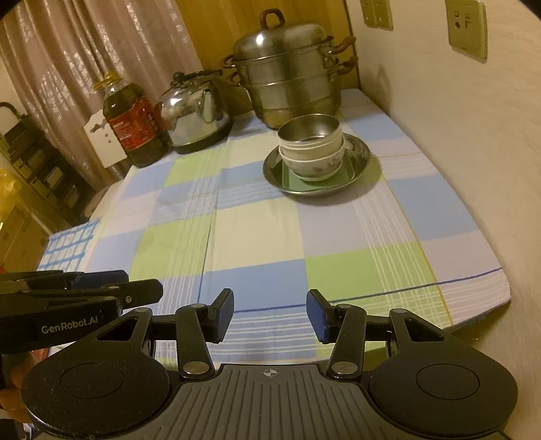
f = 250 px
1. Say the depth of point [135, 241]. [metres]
Looks like 0.516 m.
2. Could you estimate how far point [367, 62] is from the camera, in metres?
Looks like 0.599 m.
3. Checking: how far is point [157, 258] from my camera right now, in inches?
Approximately 18.1 in.
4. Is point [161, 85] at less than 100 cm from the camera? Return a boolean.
False
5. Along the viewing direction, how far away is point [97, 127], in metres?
Roughly 1.310 m.
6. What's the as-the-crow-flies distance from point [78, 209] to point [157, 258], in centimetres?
Close to 216.8 cm.
